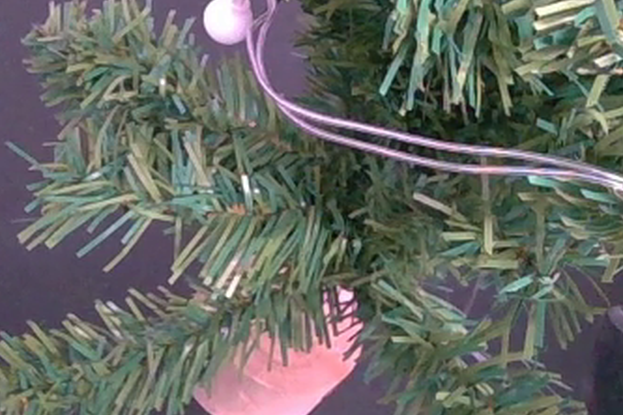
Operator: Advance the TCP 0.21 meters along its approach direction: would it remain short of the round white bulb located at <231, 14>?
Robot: No
